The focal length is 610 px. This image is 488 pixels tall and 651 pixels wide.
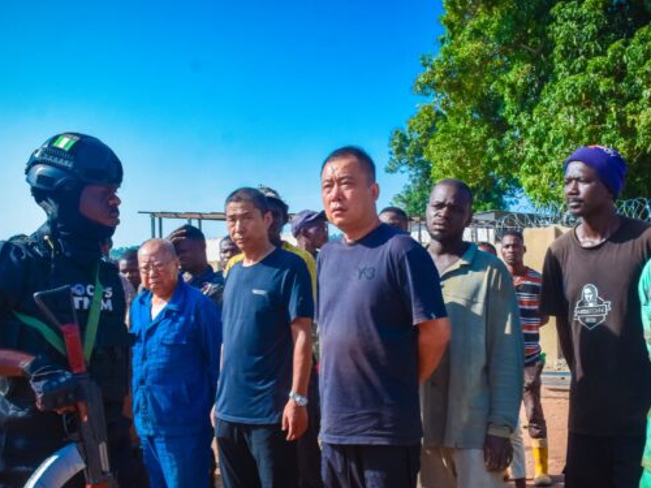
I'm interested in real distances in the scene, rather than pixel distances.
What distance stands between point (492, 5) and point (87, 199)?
18958 mm

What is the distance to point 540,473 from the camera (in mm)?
5507

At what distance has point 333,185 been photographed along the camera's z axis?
2935 mm

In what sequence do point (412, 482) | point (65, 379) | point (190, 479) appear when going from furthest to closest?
point (190, 479) > point (412, 482) > point (65, 379)

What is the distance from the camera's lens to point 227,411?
11.4 feet

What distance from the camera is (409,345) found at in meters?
2.80

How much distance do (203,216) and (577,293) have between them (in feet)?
47.5

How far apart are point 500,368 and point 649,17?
16.5 meters

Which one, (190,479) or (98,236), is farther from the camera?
(190,479)

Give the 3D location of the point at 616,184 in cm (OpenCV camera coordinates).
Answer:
(154, -32, 328)

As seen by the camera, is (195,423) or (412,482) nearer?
(412,482)

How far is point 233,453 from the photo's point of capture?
3459 millimetres

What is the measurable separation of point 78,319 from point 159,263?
5.42 feet

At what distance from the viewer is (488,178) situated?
74.1 ft

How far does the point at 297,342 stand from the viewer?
335 cm

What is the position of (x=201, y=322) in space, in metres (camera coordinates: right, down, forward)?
(-0.86, 0.54, 4.19)

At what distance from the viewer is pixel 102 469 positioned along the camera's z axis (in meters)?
2.36

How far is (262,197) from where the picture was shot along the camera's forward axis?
151 inches

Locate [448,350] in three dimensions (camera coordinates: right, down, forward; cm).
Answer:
(63, 55, 315)

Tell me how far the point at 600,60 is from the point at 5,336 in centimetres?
1562

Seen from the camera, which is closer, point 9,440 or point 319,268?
point 9,440

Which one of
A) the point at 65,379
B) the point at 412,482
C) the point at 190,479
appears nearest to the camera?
the point at 65,379

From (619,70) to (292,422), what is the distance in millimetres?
15127
